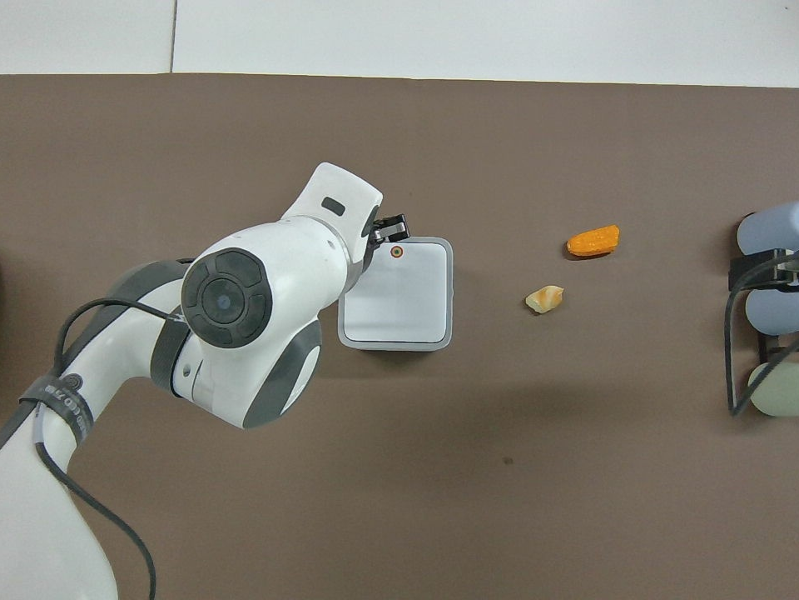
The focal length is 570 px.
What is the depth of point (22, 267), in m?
0.884
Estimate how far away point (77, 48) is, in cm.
93.9
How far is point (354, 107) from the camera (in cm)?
92.7
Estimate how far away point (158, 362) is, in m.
0.468
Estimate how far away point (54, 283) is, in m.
0.880
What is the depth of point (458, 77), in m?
0.934
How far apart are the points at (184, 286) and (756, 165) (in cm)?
91.0
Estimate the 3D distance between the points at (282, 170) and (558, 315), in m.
0.490
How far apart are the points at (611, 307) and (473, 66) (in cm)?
45.0
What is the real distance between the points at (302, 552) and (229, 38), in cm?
81.5
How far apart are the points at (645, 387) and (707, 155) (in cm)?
39.1
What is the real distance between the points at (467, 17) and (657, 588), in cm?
93.9
